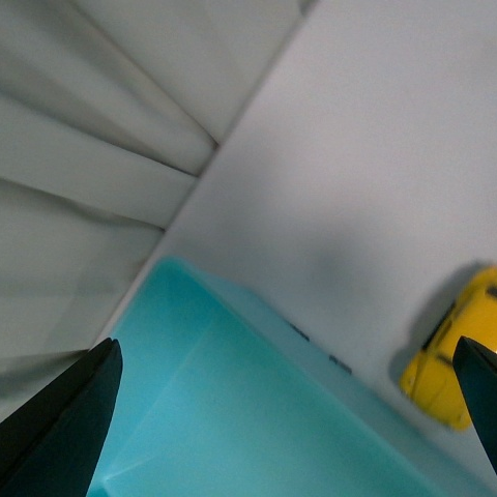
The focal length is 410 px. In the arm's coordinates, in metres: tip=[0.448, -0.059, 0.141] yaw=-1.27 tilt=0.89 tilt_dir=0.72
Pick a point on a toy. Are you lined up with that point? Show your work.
Toy: pixel (493, 316)
Where the gripper would land if lowered straight down: (387, 361)
Gap right in the image ≈ 0.064 m
Gap up in the image ≈ 0.024 m
Image right, in the arm's axes = (cos(yaw), sin(yaw)) = (cos(-1.27), sin(-1.27)) = (0.296, -0.955)
Image up, in the arm's axes = (-sin(yaw), cos(yaw)) = (0.955, 0.296)
Move = gap right · image right + gap up · image up = 0.064 · (0.296, -0.955) + 0.024 · (0.955, 0.296) = (0.042, -0.054) m
Target = tip + move = (0.448, -0.059) + (0.042, -0.054) = (0.490, -0.113) m
Length of the move = √(0.042² + (-0.054)²) = 0.068 m
Lined up (within 0.02 m)? 0.068 ≥ 0.02, so no
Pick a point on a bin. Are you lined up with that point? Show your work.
Bin: pixel (244, 414)
Where the gripper would land if lowered straight down: (387, 361)
Gap right in the image ≈ -0.109 m
Gap up in the image ≈ -0.042 m
Image right, in the arm's axes = (cos(yaw), sin(yaw)) = (cos(-1.27), sin(-1.27)) = (0.296, -0.955)
Image up, in the arm's axes = (-sin(yaw), cos(yaw)) = (0.955, 0.296)
Move = gap right · image right + gap up · image up = -0.109 · (0.296, -0.955) + (-0.042) · (0.955, 0.296) = (-0.072, 0.092) m
Target = tip + move = (0.448, -0.059) + (-0.072, 0.092) = (0.376, 0.033) m
Length of the move = √((-0.072)² + 0.092²) = 0.117 m
Lined up (within 0.02 m)? 0.117 ≥ 0.02, so no
